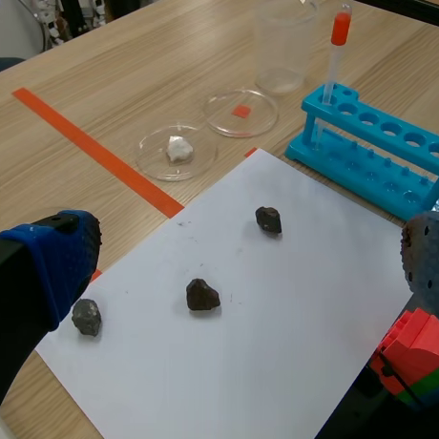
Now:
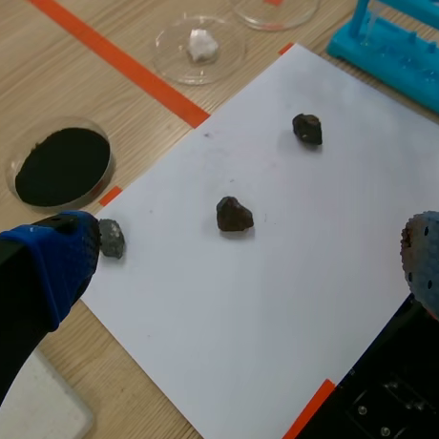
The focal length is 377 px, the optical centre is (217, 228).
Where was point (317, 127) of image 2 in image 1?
[276, 218]
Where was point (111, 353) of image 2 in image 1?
[80, 430]
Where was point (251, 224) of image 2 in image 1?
[218, 304]
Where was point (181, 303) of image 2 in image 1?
[151, 379]
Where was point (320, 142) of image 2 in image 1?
[279, 231]
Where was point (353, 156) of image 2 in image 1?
[309, 242]
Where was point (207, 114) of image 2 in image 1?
[182, 206]
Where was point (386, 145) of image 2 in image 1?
[337, 233]
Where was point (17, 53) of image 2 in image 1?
[17, 152]
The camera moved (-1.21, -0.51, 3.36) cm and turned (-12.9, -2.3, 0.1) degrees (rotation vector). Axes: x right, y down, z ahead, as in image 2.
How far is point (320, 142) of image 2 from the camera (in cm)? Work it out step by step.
Match in image 1: (279, 231)
Lens distortion: small
Corrected for the turn = (279, 231) rotated by (12.9, 2.3, -0.1) degrees = (296, 144)
Parallax in x = 296 - 320 = -24 px
Pixels from centre = 296 - 217 = 79 px
Depth = (focal length × move right - pixels from centre × move ahead) / parallax = (377 × (-1.21) - 79 × 3.36) / (-24) = (-456.17 - 265.44) / (-24) = -721.61 / (-24) = 30.1 cm
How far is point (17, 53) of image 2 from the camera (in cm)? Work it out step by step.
Match in image 1: (17, 152)
Lens distortion: small
Corrected for the turn = (17, 152) rotated by (12.9, 2.3, -0.1) degrees = (22, 61)
Parallax in y = 61 - 53 = 8 px, too small to triangulate
Depth ≈ 37.6 cm
